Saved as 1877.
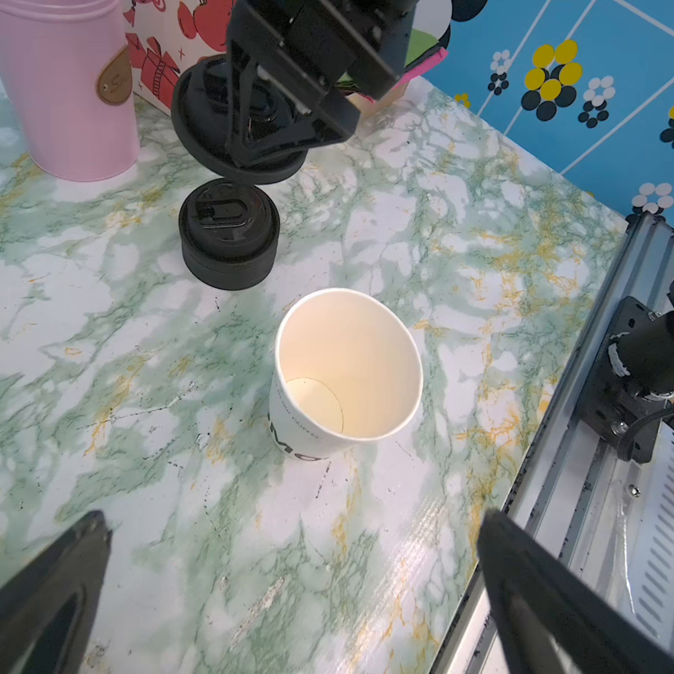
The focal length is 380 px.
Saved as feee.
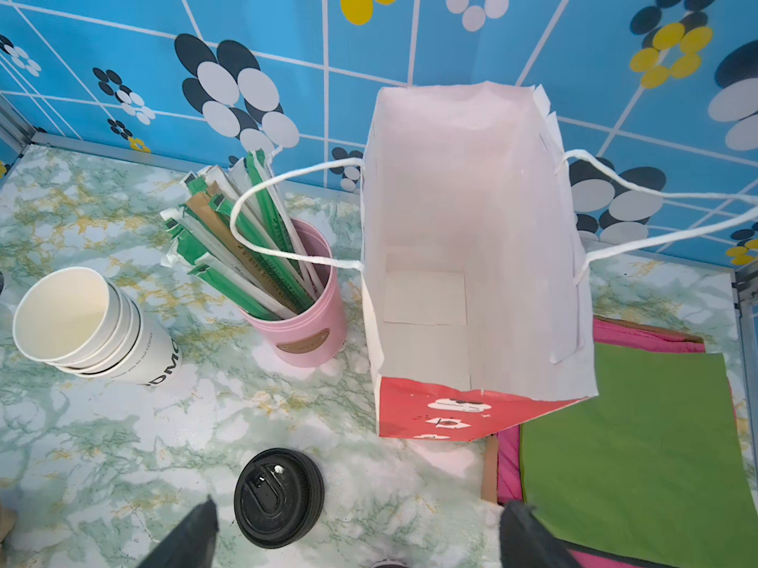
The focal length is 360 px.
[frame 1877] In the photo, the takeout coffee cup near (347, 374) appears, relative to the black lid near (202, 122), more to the right.
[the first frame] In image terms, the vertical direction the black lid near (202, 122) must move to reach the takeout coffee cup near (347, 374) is down.
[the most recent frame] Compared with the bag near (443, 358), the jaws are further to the left in the image.
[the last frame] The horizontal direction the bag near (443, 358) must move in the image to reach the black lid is left.
